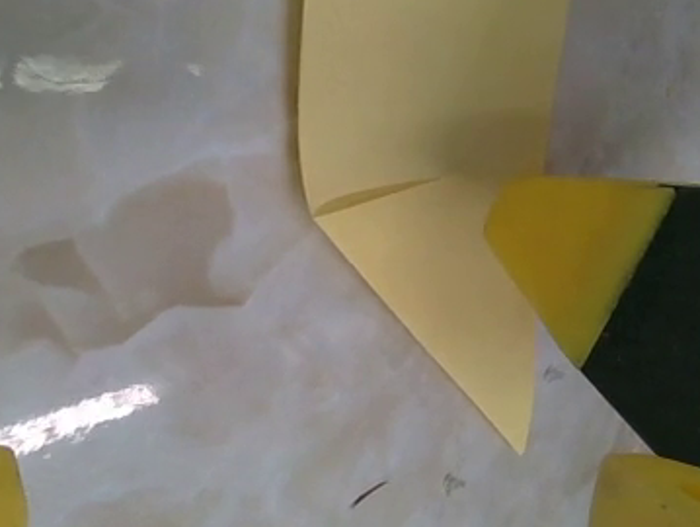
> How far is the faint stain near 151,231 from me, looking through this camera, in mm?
Roughly 129 mm.
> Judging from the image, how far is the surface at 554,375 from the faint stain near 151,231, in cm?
Roughly 16.5 cm in a straight line.
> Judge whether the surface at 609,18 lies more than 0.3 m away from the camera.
Nope.
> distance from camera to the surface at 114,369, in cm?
The camera is 13.1 cm from the surface at 114,369.
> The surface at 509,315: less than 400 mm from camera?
Yep.
